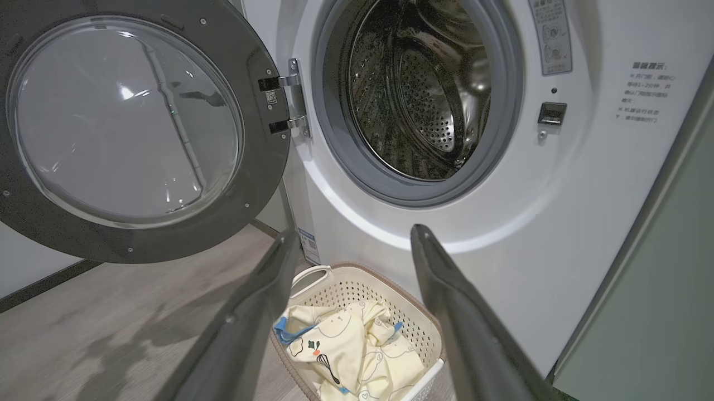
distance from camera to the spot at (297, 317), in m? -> Its depth is about 0.467m.
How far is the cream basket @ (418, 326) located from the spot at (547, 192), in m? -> roughly 0.310m
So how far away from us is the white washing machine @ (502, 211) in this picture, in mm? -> Somewhere near 349mm.
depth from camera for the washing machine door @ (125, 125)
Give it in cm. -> It's 37.5cm away.
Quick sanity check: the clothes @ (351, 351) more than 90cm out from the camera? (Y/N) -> N
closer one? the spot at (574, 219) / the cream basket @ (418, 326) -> The spot at (574, 219).
